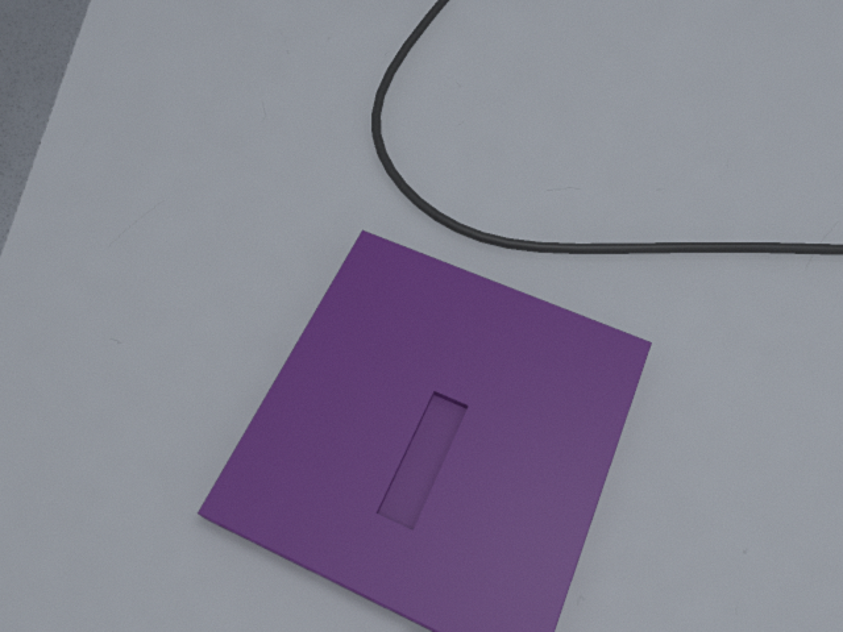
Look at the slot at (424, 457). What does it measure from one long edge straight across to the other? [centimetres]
1.4
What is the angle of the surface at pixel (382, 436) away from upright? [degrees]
90
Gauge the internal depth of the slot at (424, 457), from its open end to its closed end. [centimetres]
0.5
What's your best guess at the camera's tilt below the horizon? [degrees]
64
